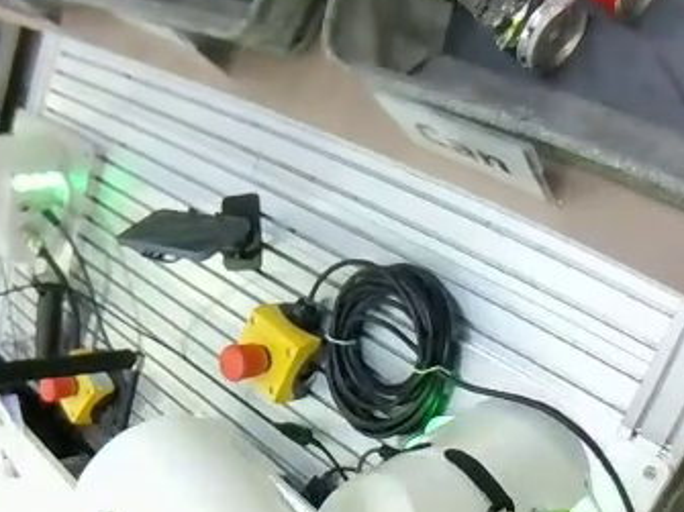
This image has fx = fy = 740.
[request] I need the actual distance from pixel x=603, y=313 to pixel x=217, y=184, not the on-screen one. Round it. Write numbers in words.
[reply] forty-seven centimetres
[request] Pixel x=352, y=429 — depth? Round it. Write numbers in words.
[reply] seventy-four centimetres
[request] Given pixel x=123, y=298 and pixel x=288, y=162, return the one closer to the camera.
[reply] pixel x=288, y=162
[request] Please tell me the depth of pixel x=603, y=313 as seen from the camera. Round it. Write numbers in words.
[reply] fifty-nine centimetres
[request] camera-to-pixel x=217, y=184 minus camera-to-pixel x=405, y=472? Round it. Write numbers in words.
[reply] forty centimetres
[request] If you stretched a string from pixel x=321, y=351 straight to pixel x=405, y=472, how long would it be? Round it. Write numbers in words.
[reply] thirty centimetres
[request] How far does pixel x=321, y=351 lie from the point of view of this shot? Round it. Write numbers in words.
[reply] seventy-five centimetres
